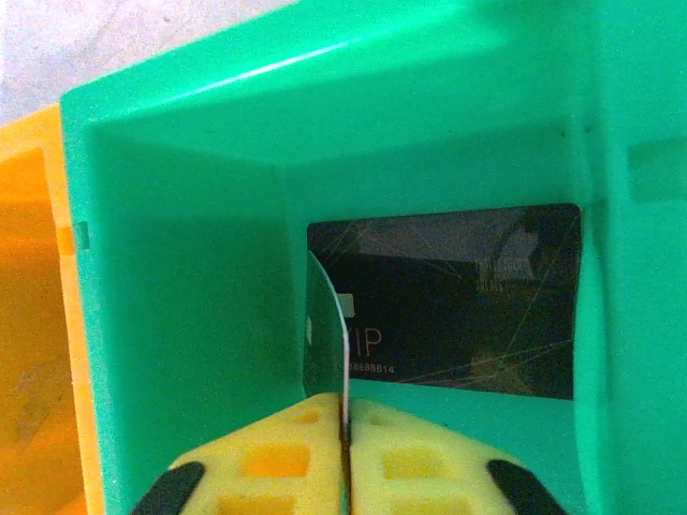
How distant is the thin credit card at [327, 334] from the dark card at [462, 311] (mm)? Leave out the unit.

42

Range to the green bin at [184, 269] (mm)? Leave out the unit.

118

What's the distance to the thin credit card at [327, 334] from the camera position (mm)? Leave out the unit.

128

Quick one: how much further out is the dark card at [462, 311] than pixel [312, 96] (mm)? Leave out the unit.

44

